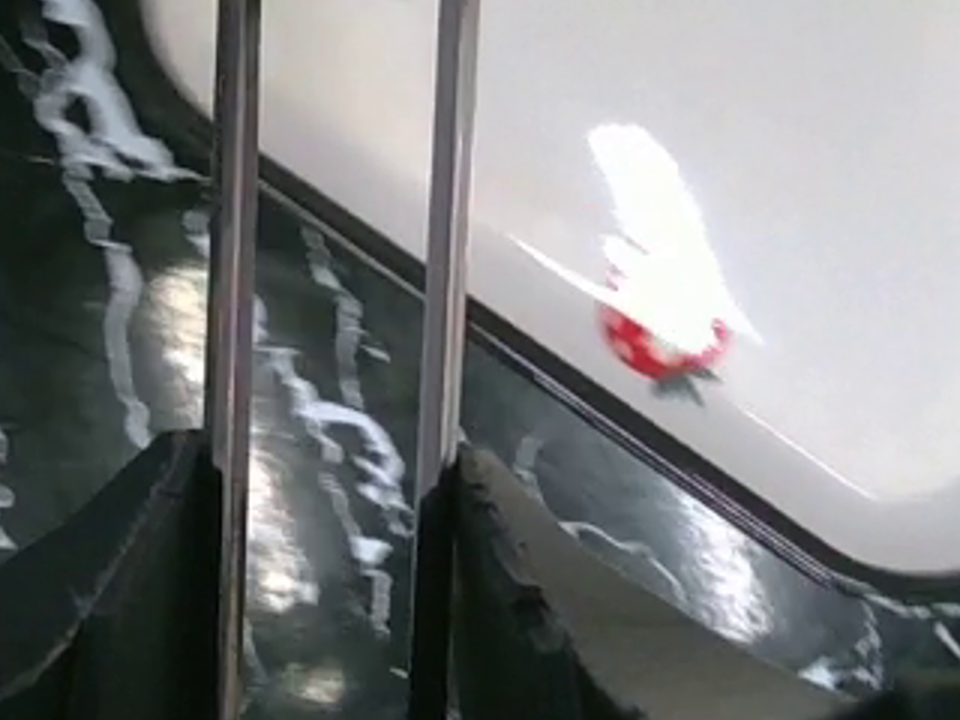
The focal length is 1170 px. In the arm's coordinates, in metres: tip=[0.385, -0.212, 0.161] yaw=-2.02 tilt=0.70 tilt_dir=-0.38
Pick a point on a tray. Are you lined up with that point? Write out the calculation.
Tray: at (892, 112)
Spot straight below the gripper: (375, 297)
Offset right in the picture ~ 0.121 m
Offset up in the picture ~ 0.047 m
Picture right, in the arm's axes = (cos(yaw), sin(yaw)) = (cos(-2.02), sin(-2.02)) = (-0.434, -0.901)
Picture up, in the arm's axes = (-sin(yaw), cos(yaw)) = (0.901, -0.434)
Move = offset right * picture right + offset up * picture up = 0.121 * (-0.434, -0.901) + 0.047 * (0.901, -0.434) = (-0.010, -0.129) m
Goal = tip + move = (0.385, -0.212) + (-0.010, -0.129) = (0.375, -0.341) m
Length of the move = sqrt((-0.010)**2 + (-0.129)**2) = 0.129 m
Lined up (within 0.02 m)? 0.129 >= 0.02, so no
